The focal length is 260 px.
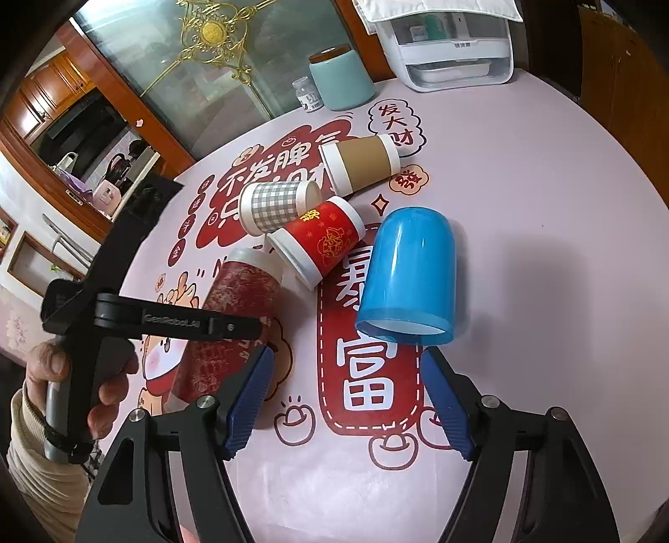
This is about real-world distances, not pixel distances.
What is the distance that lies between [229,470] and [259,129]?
733 millimetres

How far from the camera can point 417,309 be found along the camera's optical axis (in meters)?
0.160

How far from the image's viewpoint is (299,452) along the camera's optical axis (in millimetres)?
199

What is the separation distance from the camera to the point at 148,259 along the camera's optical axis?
1.625 ft

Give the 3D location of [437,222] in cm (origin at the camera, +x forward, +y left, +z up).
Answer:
(19.1, -7.2, 5.1)

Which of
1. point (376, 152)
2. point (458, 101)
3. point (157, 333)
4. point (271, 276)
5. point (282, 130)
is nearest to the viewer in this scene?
point (157, 333)

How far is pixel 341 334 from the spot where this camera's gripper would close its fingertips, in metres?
0.109

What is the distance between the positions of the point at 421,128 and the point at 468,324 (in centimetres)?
31.5

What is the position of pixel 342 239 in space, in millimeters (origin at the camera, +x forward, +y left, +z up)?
(237, 3, 44)

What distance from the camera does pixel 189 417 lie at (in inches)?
2.55

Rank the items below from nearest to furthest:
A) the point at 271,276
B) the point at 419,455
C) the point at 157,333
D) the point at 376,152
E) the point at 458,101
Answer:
1. the point at 157,333
2. the point at 419,455
3. the point at 271,276
4. the point at 376,152
5. the point at 458,101

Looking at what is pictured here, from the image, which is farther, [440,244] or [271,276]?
[271,276]

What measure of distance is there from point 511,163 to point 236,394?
36.2 centimetres

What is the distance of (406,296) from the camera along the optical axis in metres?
0.165

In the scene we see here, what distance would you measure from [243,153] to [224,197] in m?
0.168

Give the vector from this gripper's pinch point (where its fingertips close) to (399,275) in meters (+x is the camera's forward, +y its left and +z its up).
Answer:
(0.046, -0.036, 0.045)

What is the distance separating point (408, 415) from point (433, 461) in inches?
1.82

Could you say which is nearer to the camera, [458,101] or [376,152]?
[376,152]

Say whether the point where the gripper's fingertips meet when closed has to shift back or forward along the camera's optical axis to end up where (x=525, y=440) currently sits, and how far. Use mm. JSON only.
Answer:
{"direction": "back", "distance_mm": 70}

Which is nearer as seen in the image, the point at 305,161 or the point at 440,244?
the point at 440,244

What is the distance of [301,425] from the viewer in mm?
210

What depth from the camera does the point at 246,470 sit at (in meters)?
0.204

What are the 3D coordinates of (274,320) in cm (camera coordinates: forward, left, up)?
(27.2, 7.8, -3.7)

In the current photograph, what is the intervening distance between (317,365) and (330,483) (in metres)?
0.114

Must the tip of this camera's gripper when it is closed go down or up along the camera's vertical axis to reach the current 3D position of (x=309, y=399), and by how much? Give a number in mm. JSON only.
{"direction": "down", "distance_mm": 68}

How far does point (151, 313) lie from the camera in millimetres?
114

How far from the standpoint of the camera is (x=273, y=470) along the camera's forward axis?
19.7cm
